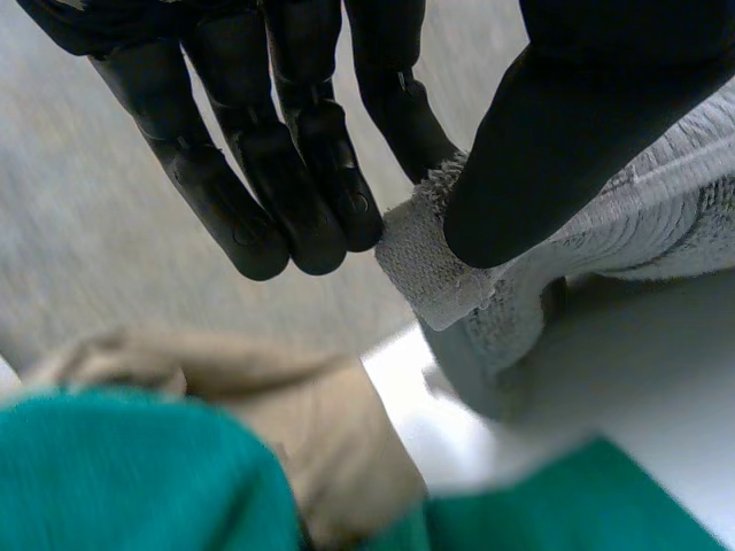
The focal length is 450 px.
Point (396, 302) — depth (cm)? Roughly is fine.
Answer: 57 centimetres
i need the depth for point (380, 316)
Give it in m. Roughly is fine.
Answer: 0.57 metres
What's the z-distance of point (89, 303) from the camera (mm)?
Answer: 503 millimetres
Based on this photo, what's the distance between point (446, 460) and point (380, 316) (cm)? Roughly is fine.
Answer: 27 centimetres
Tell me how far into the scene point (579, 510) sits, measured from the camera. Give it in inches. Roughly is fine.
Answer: 9 inches
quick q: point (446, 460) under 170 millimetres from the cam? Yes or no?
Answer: no
